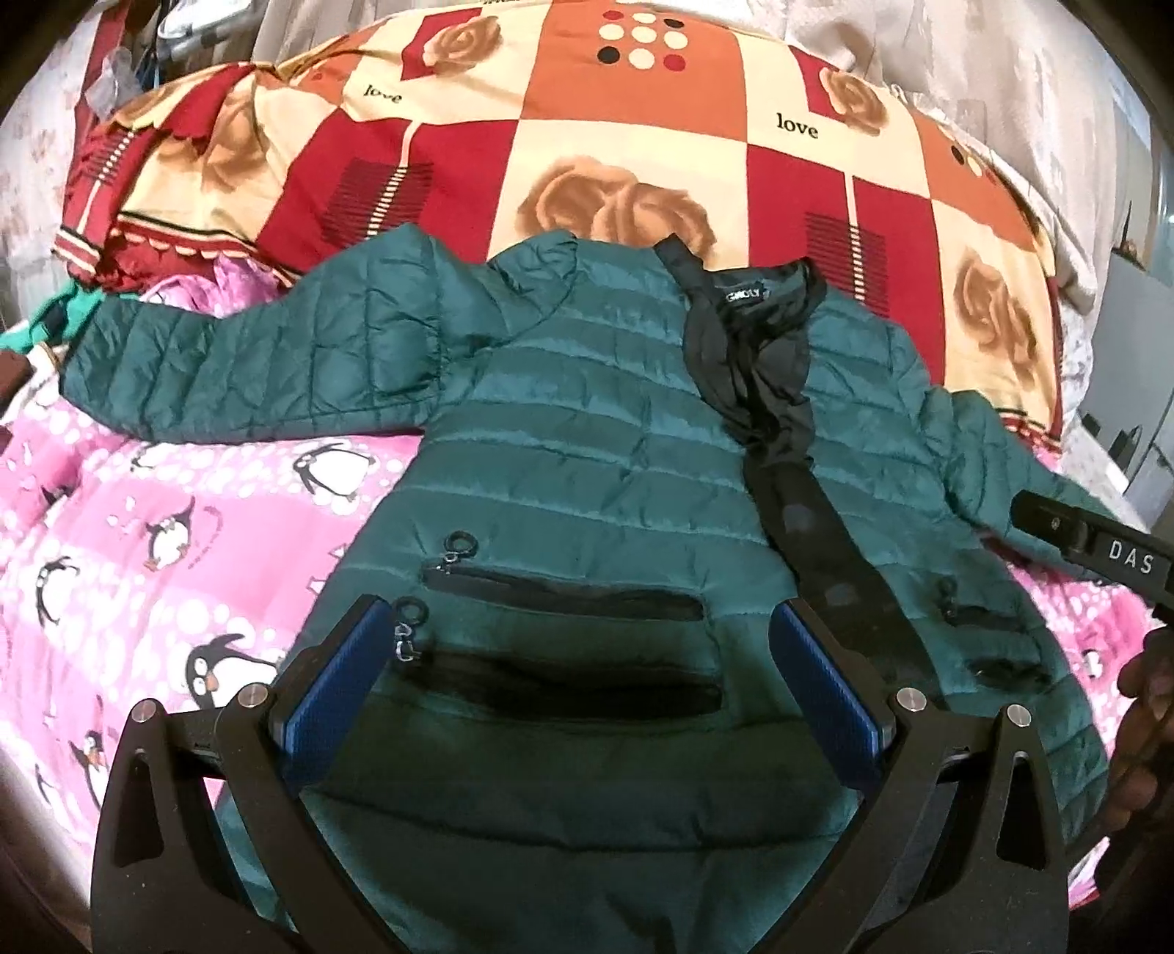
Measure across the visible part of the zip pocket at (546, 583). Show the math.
Actual size: about 10.5 cm
Edges: (440, 559), (701, 620)
Size in the image = sqrt((701 - 440)^2 + (620 - 559)^2) = 268 px
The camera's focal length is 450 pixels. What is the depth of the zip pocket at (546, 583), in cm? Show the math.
Depth = focal length * actual size / size in the image = 450 * 10.5 / 268 = 17.6 cm
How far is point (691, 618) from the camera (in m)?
0.166
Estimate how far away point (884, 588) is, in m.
0.190
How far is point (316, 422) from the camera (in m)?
0.257
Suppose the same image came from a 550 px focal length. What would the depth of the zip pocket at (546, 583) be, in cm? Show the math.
Depth = focal length * actual size / size in the image = 550 * 10.5 / 268 = 21.5 cm
